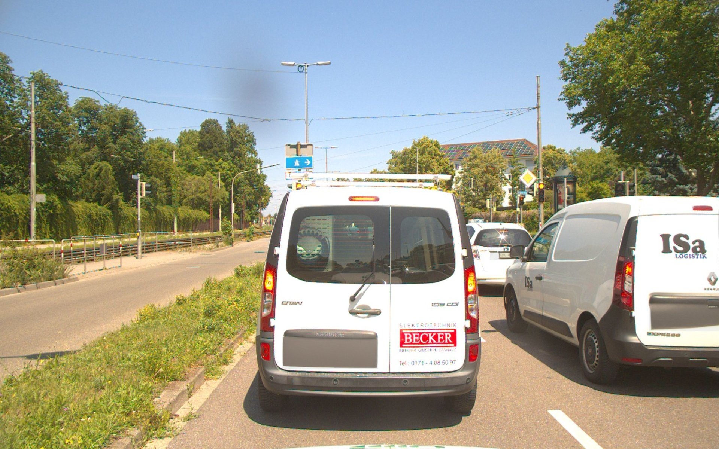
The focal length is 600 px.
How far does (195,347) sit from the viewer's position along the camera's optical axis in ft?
20.7

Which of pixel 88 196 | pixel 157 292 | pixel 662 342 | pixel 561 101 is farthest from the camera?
pixel 88 196

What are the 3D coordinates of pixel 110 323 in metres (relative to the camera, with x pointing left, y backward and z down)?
(3.96, -9.40, 1.52)

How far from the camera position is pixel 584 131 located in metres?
45.2

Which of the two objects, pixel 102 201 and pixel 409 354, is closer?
pixel 409 354

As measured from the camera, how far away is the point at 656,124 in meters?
43.8

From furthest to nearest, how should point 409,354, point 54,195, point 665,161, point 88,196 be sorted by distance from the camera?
point 665,161 > point 88,196 > point 54,195 > point 409,354

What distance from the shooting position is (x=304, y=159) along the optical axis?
26212 millimetres

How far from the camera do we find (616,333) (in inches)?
218

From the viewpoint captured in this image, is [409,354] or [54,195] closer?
[409,354]

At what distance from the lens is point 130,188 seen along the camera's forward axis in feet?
224

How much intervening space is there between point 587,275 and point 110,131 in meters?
65.6

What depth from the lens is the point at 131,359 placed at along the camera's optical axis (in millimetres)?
5731

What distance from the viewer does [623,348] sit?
545 centimetres

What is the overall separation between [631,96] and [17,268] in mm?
34668

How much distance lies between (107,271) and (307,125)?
11.9m

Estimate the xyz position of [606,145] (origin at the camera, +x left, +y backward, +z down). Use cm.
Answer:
(-1809, -4545, -540)

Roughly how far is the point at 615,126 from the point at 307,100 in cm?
2665

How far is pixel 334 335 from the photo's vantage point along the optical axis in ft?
14.2

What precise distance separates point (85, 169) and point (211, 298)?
60.6 m

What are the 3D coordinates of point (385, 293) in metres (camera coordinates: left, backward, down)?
(-0.15, -4.35, 0.50)

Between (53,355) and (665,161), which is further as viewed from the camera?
(665,161)

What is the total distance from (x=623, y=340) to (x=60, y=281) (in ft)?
47.5
